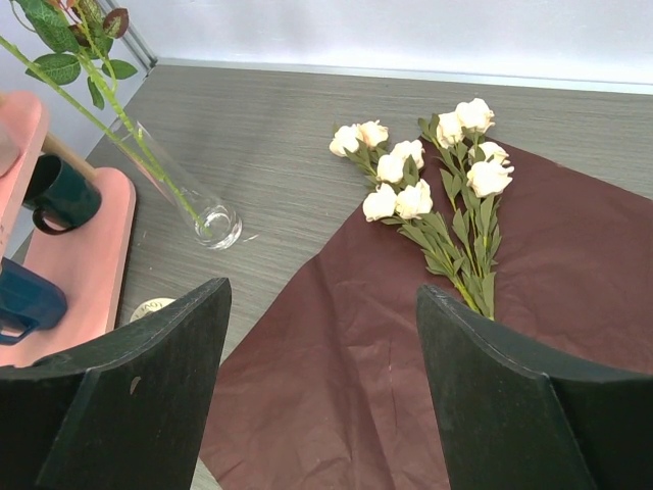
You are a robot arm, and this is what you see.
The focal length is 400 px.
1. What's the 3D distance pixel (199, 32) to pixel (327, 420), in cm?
73.4 centimeters.
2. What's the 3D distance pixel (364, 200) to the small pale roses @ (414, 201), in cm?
9.8 centimeters.
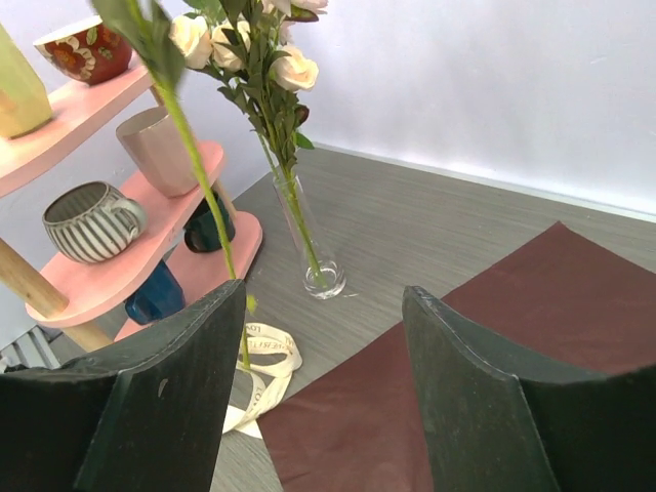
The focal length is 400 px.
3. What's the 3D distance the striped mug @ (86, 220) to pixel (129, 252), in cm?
7.0 centimeters.
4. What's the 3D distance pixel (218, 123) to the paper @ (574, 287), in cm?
77.2 centimeters.
